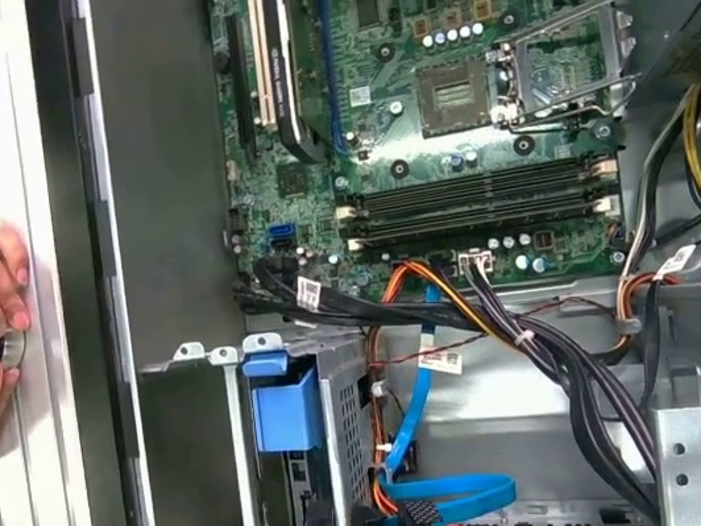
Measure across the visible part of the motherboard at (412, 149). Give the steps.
Real size ~ 24.9 cm
Edges: (225, 149), (618, 149)
Size in pixels = 618 - 225 = 393 px
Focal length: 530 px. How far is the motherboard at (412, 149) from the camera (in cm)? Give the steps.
Distance = focal length * real size / size in pixels = 530 * 24.9 / 393 = 33.6 cm
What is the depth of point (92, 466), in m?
0.217
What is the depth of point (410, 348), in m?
0.351
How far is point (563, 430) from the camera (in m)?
0.328
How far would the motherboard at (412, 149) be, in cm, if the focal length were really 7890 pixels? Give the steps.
Distance = focal length * real size / size in pixels = 7890 * 24.9 / 393 = 499.9 cm
